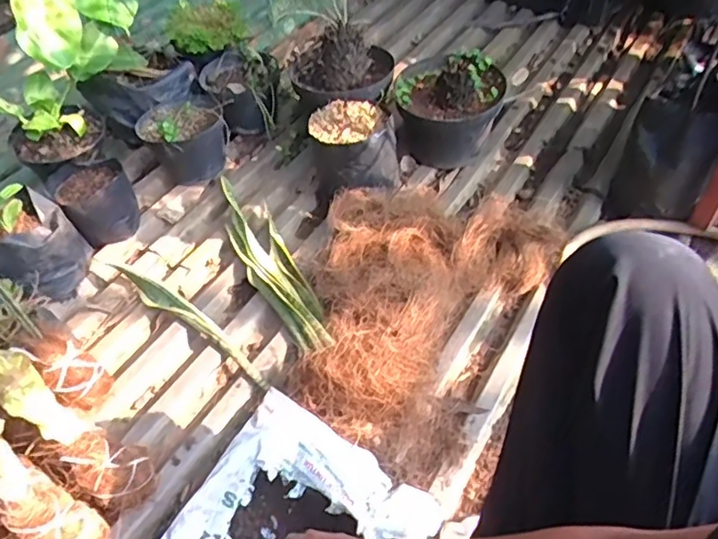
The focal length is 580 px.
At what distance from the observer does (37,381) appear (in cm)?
72.0

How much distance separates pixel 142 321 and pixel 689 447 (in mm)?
847

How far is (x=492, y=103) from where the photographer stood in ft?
3.540

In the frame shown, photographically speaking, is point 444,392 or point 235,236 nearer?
point 444,392

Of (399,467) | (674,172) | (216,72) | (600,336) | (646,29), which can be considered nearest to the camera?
(600,336)

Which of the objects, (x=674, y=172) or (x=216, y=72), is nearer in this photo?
(x=674, y=172)

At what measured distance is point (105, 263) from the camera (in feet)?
3.422

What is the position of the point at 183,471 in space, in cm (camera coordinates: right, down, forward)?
(-24.0, 27.6, 78.7)

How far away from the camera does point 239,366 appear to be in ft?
2.920

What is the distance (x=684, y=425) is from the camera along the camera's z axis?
0.396m

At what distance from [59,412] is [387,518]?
43.0cm

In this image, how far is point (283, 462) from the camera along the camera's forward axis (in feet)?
2.372

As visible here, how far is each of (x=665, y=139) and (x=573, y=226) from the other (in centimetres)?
19.9

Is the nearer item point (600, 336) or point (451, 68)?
point (600, 336)

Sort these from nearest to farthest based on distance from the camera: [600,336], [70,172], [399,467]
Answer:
1. [600,336]
2. [399,467]
3. [70,172]

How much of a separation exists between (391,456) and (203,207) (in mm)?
613

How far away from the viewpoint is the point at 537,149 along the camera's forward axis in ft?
3.959

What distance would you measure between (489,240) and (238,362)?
431mm

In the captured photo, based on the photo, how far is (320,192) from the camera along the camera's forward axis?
42.79 inches

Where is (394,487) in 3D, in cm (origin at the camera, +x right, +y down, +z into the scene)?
(4.7, 28.3, 74.6)

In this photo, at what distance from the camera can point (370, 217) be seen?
97.8 cm

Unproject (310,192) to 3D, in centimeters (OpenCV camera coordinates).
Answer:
(-9.2, -14.6, 109.7)

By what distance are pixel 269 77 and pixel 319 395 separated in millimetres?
748
